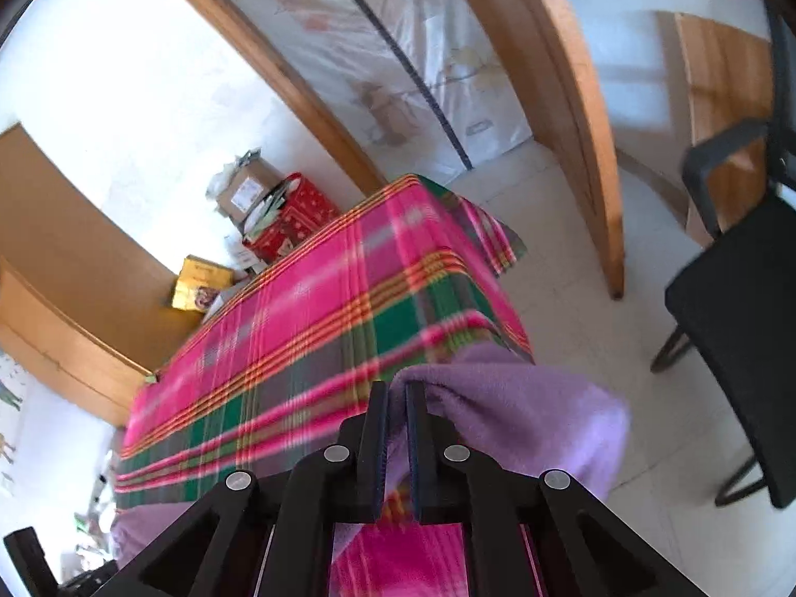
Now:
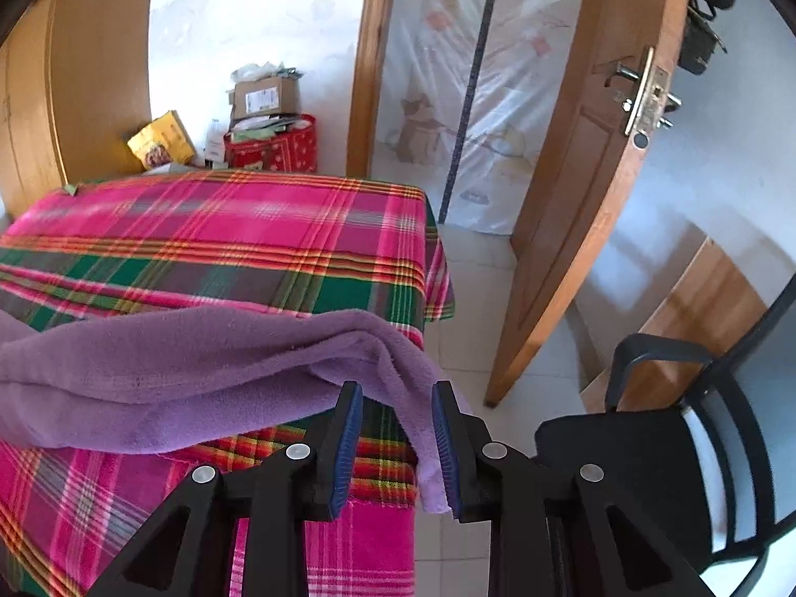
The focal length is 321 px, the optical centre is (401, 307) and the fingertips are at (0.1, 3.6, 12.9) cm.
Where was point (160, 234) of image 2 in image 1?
[237, 368]
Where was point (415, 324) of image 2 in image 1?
[466, 306]
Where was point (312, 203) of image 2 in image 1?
[331, 257]
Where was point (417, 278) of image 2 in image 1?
[449, 261]
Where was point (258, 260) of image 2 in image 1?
[317, 339]
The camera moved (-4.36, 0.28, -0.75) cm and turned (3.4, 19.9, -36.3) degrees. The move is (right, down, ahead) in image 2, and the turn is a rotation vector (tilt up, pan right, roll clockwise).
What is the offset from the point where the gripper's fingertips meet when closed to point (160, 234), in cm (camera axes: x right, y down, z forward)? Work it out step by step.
Same point in image 1: (237, 368)
Lens distortion: too large to triangulate
Depth: about 23.1 cm
Right of the camera: about -22.6 cm
Down from the camera: about -6.8 cm
From the fingertips = (right, down, depth) - fingertips = (-22.6, -6.8, 23.1) - (0.1, 3.6, 12.9) = (-22.7, -10.4, 10.2) cm
Between the fingers? no
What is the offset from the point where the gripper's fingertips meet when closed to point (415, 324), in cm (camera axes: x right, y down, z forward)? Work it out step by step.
Same point in image 1: (466, 306)
Lens distortion: small
Corrected for the turn = (466, 306) rotated by (-3.4, -19.9, 36.3) degrees = (343, 328)
Disparity in x = 343 - 415 = -72 px
Pixels from centre = 343 - 401 = -58 px
Depth = (focal length * move right - pixels from centre * move ahead) / disparity = (321 * (-4.36) - (-58) * (-0.75)) / (-72) = (-1399.56 - 43.5) / (-72) = -1443.06 / (-72) = 20.0 cm
Right of the camera = (x - centre x) * depth / focal length = (415 - 401) * 20.0 / 321 = 0.9 cm
Down from the camera = (y - centre y) * depth / focal length = (324 - 307) * 20.0 / 321 = 1.1 cm
From the fingertips = (right, down, depth) - fingertips = (0.9, 1.1, 20.0) - (0.1, 3.6, 12.9) = (0.8, -2.5, 7.1) cm
Between the fingers? no
